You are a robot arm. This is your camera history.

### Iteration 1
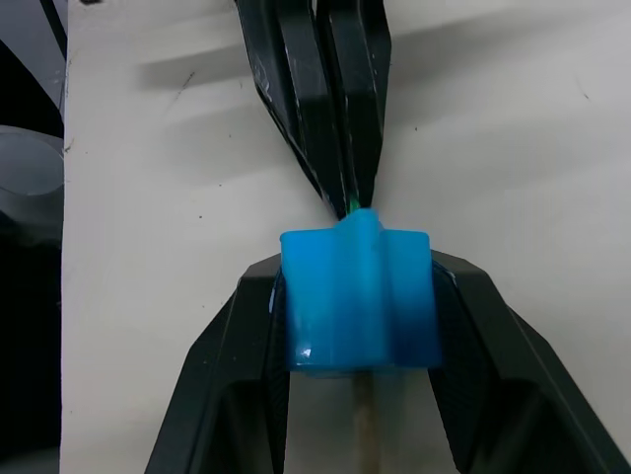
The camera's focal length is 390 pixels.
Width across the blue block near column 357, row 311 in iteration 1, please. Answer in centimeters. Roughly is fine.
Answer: About 3cm across.

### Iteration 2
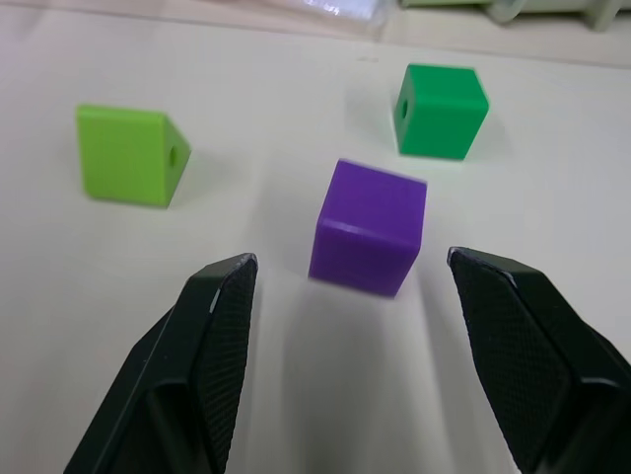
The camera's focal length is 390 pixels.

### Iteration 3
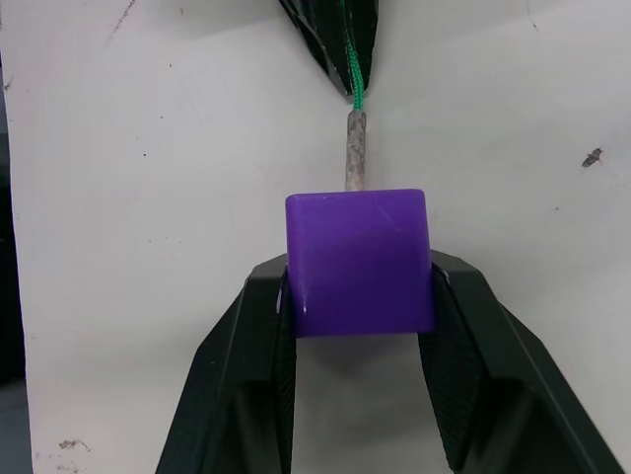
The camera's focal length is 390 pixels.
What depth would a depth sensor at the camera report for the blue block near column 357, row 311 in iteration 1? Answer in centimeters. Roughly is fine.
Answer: It's roughly 7cm from the lens.
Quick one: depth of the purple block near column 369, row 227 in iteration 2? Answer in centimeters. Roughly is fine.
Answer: The purple block near column 369, row 227 in iteration 2 sits about 11cm away.
